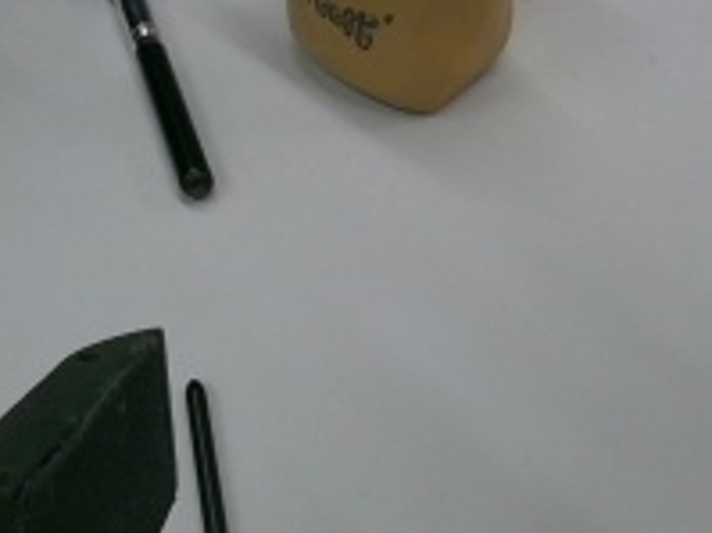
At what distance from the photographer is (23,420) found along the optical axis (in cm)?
7.7

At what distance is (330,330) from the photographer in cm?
23.1

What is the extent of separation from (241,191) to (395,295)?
66 mm

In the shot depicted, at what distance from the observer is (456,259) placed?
249mm

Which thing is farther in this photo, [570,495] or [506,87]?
[506,87]

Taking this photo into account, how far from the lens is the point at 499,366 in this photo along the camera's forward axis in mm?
225

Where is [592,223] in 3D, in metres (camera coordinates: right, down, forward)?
(0.080, -0.014, 0.261)

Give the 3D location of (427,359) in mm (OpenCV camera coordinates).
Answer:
(21, 27, 225)

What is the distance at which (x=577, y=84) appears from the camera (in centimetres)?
30.7

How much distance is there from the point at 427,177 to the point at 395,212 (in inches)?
0.81

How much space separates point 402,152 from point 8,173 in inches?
5.28

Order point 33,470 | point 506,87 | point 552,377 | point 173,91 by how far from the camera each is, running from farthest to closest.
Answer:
1. point 506,87
2. point 173,91
3. point 552,377
4. point 33,470

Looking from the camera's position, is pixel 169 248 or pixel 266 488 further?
pixel 169 248

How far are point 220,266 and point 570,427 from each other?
117 mm

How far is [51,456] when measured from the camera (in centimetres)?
7.0

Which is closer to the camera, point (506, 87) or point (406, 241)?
point (406, 241)

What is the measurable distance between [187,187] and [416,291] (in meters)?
0.082

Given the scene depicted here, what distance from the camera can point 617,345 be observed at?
0.230 metres

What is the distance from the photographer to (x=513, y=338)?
0.231m

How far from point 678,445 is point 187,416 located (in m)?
0.136

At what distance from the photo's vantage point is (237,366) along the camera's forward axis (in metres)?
0.223

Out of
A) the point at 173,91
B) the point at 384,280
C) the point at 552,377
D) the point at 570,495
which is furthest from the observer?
the point at 173,91

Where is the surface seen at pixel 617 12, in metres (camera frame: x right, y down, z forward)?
(0.113, -0.109, 0.338)
